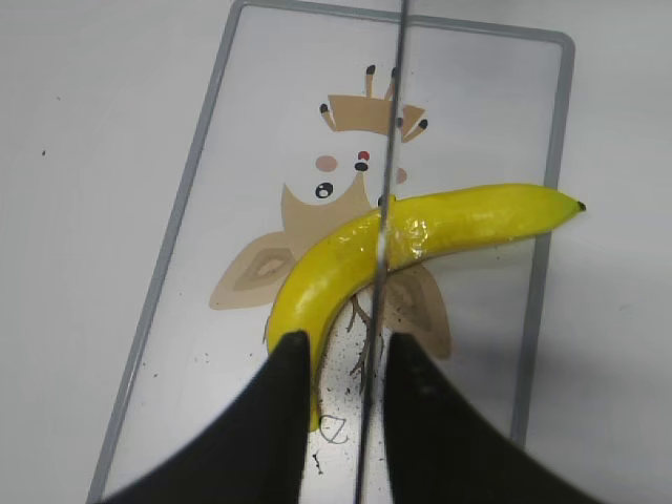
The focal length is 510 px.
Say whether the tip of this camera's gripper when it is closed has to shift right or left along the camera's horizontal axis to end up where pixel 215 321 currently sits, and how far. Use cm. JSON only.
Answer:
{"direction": "left", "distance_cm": 7.4}

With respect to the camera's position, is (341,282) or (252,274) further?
(252,274)

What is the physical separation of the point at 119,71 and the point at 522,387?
31.8 centimetres

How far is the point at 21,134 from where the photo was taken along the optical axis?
34.4 cm

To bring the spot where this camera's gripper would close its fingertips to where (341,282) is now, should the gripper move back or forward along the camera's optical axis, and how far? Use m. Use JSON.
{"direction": "forward", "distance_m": 0.147}

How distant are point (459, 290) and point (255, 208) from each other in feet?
0.426

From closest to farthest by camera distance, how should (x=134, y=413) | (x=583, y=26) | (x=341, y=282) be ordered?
1. (x=341, y=282)
2. (x=134, y=413)
3. (x=583, y=26)

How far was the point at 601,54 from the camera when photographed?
0.314 metres

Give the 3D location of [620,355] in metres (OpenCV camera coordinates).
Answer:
(0.150, 0.063, 0.278)

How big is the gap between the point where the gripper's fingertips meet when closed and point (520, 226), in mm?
176

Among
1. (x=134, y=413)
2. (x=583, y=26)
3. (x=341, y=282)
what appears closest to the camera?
(x=341, y=282)

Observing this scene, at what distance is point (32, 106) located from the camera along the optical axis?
1.142 ft

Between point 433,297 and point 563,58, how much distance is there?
167 millimetres

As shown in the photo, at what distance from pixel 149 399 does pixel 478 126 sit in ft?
0.820

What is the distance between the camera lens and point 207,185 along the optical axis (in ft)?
1.052

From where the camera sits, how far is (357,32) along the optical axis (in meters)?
0.333

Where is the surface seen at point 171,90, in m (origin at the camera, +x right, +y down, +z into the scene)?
(-0.110, -0.095, 0.339)

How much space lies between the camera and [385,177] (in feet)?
1.013

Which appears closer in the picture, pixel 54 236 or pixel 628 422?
pixel 628 422

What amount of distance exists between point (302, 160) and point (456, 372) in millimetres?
153

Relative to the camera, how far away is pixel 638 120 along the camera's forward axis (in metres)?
0.303

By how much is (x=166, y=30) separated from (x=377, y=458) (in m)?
0.347

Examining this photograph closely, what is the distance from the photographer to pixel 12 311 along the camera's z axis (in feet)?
1.048

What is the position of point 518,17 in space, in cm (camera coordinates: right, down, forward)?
(11.2, -13.7, 32.4)

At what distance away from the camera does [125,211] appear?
0.325 m

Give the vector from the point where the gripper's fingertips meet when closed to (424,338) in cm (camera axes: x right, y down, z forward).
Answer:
(4.5, 2.4, 16.5)
